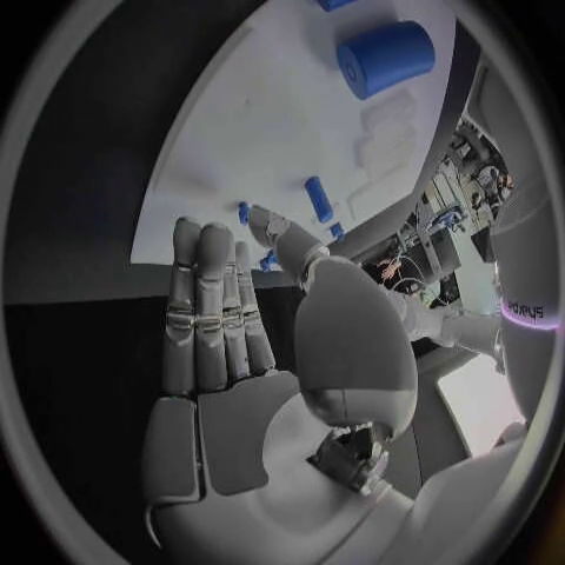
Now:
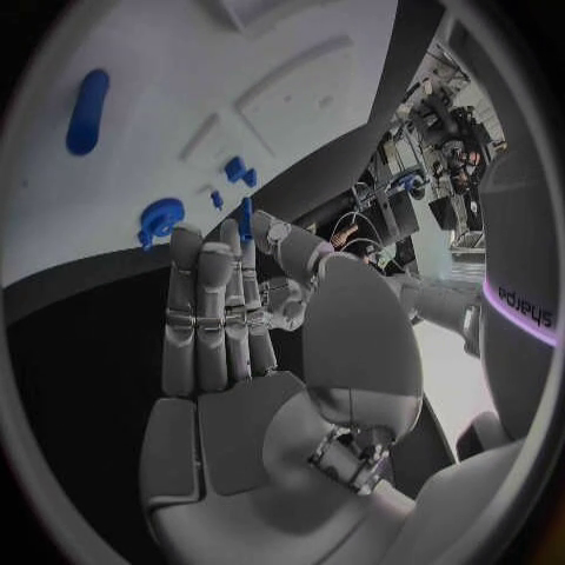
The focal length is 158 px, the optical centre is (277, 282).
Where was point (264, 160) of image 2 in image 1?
[348, 221]
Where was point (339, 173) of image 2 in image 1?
[389, 223]
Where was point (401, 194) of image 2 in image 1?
[442, 232]
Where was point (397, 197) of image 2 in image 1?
[438, 234]
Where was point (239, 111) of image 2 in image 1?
[348, 198]
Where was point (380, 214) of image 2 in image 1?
[423, 253]
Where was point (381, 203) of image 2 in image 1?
[424, 242]
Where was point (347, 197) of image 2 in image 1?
[392, 238]
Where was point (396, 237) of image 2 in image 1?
[438, 274]
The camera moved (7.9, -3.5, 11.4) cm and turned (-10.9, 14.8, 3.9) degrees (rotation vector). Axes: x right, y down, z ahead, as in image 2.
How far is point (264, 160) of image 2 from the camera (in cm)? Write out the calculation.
Same point in image 1: (348, 221)
Lens distortion: too large to triangulate
Estimated depth: about 19.5 cm
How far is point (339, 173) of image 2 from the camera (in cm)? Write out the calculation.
Same point in image 1: (389, 223)
Lens distortion: too large to triangulate
Estimated depth: about 38.3 cm
